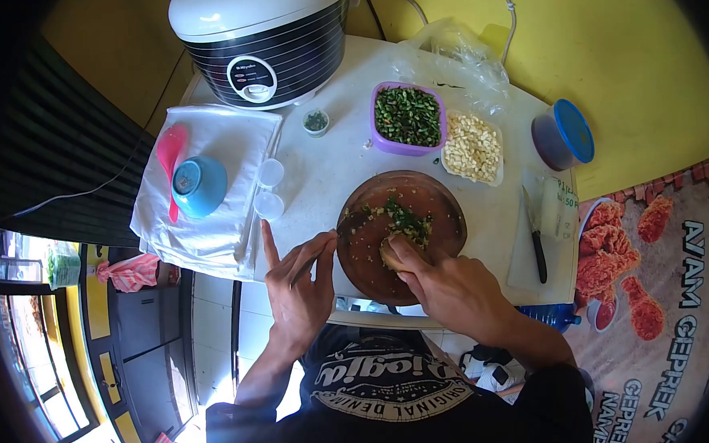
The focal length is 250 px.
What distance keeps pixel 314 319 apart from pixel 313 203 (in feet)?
0.594

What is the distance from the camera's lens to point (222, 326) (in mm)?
1153

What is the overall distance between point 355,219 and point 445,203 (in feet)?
0.464

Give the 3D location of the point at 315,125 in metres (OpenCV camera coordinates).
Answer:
(-0.060, -0.146, 0.356)

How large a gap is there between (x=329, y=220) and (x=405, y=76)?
0.278 m

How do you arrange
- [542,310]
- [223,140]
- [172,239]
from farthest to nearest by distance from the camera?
1. [542,310]
2. [223,140]
3. [172,239]

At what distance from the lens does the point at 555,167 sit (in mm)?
419

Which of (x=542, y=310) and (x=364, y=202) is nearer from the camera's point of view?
(x=364, y=202)

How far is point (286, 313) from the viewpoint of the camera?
237mm

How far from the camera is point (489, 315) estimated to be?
215 mm

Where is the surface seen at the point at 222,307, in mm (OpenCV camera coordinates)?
(-732, 475, 1169)

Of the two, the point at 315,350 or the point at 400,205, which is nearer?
the point at 400,205

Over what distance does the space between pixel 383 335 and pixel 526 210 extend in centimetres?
36.7

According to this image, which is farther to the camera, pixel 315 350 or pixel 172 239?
pixel 315 350

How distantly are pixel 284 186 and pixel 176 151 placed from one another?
0.216 meters

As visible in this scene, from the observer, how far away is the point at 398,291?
345 mm

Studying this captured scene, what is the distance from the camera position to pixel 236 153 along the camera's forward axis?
1.189 feet

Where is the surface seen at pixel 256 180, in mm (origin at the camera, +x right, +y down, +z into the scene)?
(-152, -63, 359)

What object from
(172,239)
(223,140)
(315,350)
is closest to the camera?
(172,239)

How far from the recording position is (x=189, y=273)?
1.102 m

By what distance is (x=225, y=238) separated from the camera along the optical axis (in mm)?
340

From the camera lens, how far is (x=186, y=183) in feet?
0.991

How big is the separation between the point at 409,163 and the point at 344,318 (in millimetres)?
271
